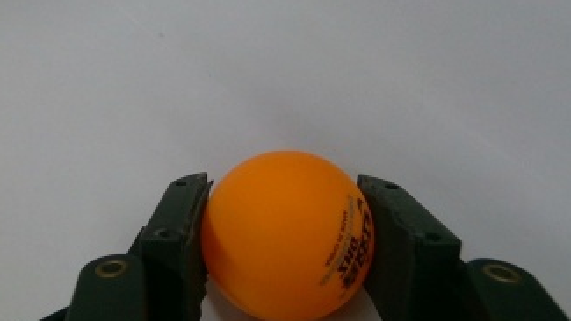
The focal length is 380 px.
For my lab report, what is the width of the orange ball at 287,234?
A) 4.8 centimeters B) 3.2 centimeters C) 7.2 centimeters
B)
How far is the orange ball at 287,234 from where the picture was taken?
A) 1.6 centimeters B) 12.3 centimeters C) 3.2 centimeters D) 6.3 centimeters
D)
